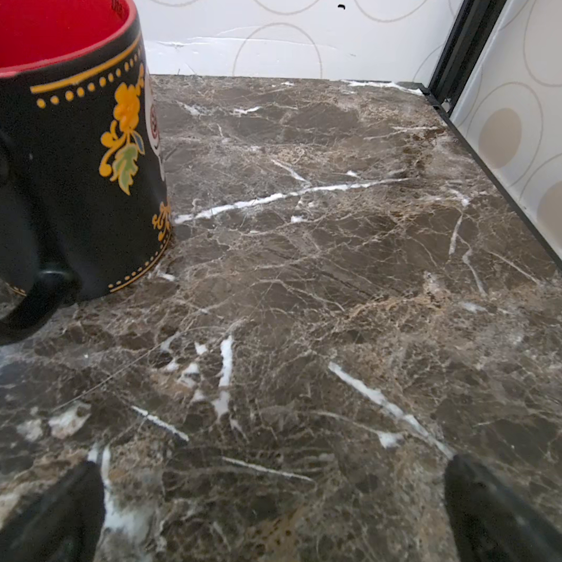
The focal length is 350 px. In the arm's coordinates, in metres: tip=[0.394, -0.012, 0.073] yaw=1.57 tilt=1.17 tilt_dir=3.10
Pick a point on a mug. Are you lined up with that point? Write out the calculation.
Mug: at (13, 31)
Where the gripper would land if lowered vertically: (258, 515)
Gap right in the image ≈ -0.127 m
Gap up in the image ≈ 0.172 m
Image right, in the arm's axes = (cos(yaw), sin(yaw)) = (cos(1.57), sin(1.57)) = (0.001, 1.000)
Image up, in the arm's axes = (-sin(yaw), cos(yaw)) = (-1.000, 0.001)
Move = gap right * image right + gap up * image up = -0.127 * (0.001, 1.000) + 0.172 * (-1.000, 0.001) = (-0.172, -0.127) m
Target = tip + move = (0.394, -0.012) + (-0.172, -0.127) = (0.222, -0.139) m
Length of the move = sqrt((-0.172)^2 + (-0.127)^2) = 0.214 m
Lined up (within 0.02 m)? 0.214 >= 0.02, so no
